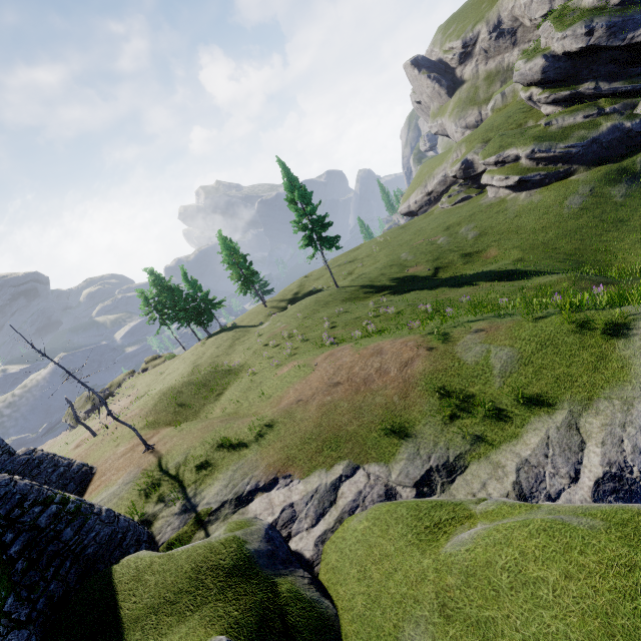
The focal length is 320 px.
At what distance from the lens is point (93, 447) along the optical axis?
72.7 ft

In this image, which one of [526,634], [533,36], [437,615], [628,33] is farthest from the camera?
[533,36]

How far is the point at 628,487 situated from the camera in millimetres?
7414

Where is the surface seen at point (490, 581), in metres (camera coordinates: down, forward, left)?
(4.33, 5.32, -2.82)

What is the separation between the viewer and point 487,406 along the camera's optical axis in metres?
10.5

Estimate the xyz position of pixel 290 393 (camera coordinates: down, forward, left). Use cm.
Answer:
(388, 1714, 158)

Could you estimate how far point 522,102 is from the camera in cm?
4569

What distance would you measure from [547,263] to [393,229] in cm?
3052

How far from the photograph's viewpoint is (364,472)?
35.4ft

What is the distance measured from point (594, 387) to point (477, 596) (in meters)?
6.94

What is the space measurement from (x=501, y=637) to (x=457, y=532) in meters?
2.02

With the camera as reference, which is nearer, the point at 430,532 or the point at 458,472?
the point at 430,532

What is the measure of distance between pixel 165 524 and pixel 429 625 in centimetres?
985

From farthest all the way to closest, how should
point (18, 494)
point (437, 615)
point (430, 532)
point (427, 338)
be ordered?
point (427, 338) > point (18, 494) > point (430, 532) > point (437, 615)

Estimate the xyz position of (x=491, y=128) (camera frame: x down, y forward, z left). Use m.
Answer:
(-28.03, 46.84, -24.96)

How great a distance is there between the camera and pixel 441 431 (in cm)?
1087

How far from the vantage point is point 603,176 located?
103 feet

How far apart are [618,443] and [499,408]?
2890 mm

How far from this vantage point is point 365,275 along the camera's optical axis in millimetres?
39125

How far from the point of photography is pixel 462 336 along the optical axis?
44.3 ft

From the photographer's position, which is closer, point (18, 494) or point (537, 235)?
point (18, 494)

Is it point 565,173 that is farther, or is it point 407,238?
point 407,238

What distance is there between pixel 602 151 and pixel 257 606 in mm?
46375
